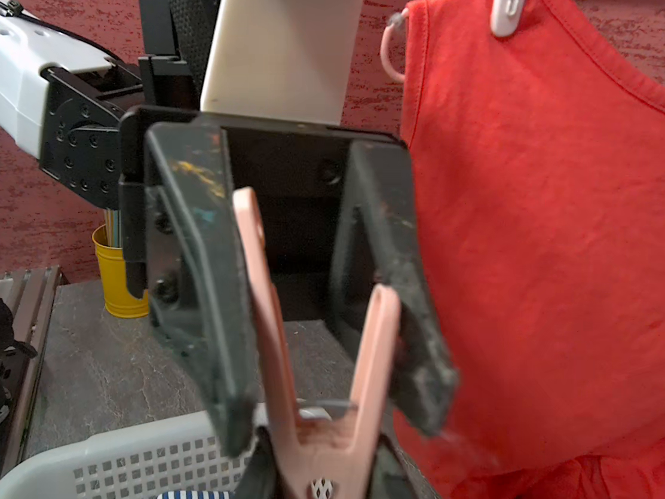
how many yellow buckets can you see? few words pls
Just one
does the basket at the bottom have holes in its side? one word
Yes
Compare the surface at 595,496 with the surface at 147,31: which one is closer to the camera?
the surface at 147,31
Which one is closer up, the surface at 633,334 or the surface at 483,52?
the surface at 483,52
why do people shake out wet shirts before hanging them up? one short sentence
Shaking them out helps get rid of wrinkles before they dry.
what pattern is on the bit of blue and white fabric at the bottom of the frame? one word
Striped
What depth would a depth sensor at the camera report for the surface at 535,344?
28.2 cm
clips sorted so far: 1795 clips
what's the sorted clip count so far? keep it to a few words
1795 clips
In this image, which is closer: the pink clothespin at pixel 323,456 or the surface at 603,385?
the pink clothespin at pixel 323,456
